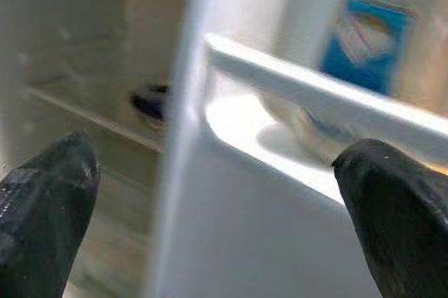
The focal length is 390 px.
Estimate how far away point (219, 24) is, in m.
0.190
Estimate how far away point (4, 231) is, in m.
0.061
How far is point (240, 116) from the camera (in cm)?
20.7
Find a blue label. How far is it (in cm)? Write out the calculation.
Pixel: (362, 57)
Edges: (333, 34), (399, 54)
Size in pixels = sqrt((399 - 333)**2 + (54 - 34)**2) = 69 px
Actual size ~ 3.1 cm
Depth = focal length * actual size / size in pixels = 390 * 3.1 / 69 = 17.5 cm
